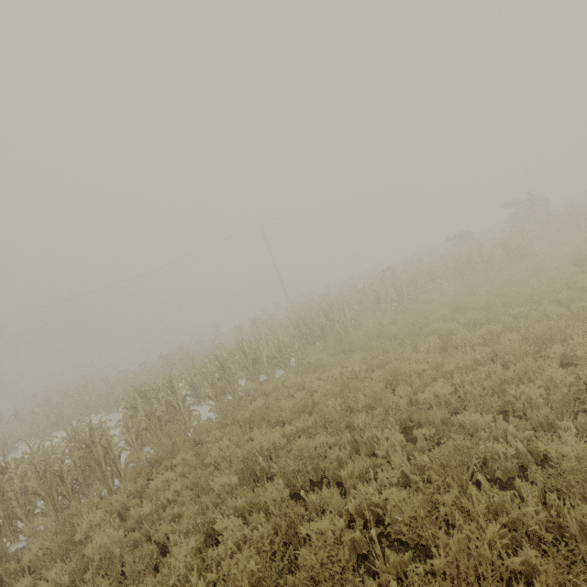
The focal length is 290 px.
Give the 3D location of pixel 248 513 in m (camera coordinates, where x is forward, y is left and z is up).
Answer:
(4.55, 0.70, -3.40)

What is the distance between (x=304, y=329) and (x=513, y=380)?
9.06 m

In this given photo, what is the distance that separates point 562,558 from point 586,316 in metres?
5.79

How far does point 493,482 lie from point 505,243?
15.8 metres

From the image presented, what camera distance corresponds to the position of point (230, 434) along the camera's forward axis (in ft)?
23.6

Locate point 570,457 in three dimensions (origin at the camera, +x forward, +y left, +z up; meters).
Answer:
(3.24, -3.06, -1.81)

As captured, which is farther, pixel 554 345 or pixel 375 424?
pixel 554 345

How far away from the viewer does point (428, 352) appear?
801 cm

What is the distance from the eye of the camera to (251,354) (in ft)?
37.0

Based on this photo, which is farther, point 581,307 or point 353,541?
point 581,307

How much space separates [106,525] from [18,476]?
4410 millimetres

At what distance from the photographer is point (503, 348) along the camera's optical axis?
5984 millimetres

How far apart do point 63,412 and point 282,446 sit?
17356 millimetres

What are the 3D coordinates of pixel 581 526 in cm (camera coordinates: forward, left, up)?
(269, -263, -214)

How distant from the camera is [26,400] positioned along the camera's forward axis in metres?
30.9

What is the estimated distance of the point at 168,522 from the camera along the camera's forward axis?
4926 millimetres

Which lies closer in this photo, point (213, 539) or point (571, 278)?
point (213, 539)

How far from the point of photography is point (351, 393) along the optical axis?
6.62m

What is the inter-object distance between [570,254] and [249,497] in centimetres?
1550

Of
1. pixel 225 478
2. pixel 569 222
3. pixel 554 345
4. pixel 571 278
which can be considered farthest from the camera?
pixel 569 222

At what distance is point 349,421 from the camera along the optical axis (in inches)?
230

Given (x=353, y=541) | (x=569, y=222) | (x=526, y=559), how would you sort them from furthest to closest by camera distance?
(x=569, y=222)
(x=353, y=541)
(x=526, y=559)

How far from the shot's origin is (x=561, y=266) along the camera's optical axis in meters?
10.9
